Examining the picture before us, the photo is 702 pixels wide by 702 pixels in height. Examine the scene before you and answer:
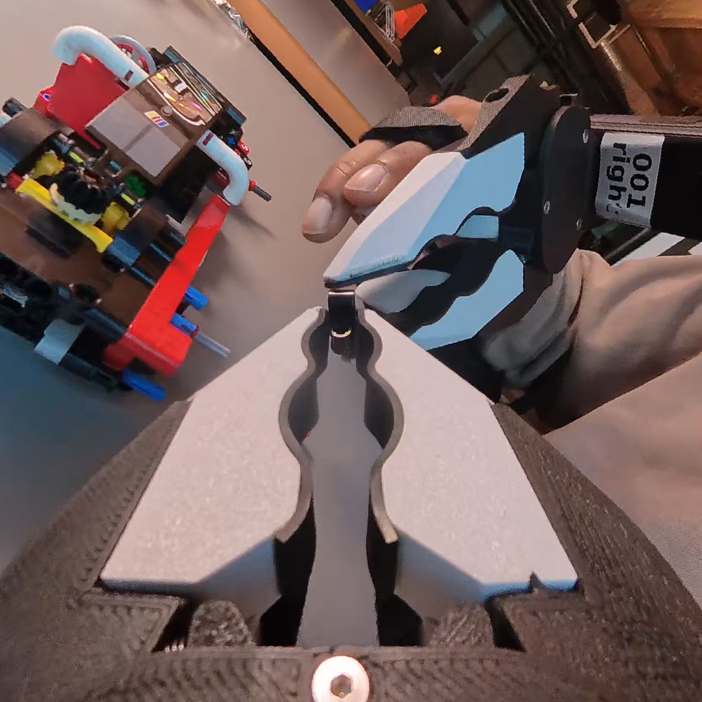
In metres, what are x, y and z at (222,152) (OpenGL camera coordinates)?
(-0.050, 0.076, -0.187)

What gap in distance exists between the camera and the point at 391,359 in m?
0.109

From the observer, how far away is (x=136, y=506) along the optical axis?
0.241 feet

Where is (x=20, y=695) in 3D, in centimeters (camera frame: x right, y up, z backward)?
(-3.6, -3.8, -5.1)

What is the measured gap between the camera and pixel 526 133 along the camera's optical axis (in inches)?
7.40

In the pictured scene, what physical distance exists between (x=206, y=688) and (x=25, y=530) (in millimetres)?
98

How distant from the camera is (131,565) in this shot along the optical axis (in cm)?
6.5

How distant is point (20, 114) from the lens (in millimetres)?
125

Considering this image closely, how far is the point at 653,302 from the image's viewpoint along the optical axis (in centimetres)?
36.5

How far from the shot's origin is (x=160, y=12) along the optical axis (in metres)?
0.420

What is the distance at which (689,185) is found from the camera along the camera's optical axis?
0.646 ft

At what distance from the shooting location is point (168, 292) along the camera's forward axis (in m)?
0.141

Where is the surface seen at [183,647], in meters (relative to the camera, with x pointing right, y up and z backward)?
(-0.021, -0.038, -0.060)
